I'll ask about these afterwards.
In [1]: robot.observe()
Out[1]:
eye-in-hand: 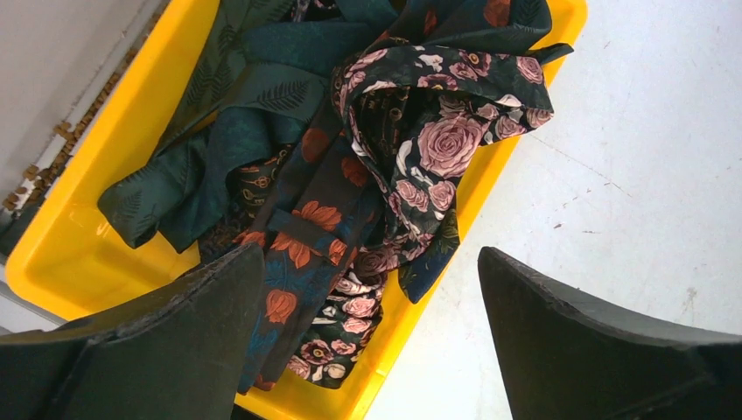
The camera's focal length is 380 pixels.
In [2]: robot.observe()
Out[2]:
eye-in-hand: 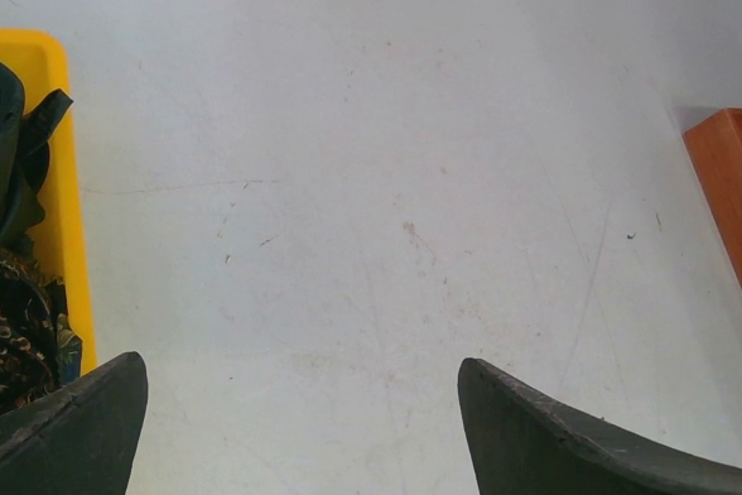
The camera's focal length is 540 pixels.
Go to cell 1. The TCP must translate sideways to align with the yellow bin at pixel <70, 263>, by 21 cm to the left.
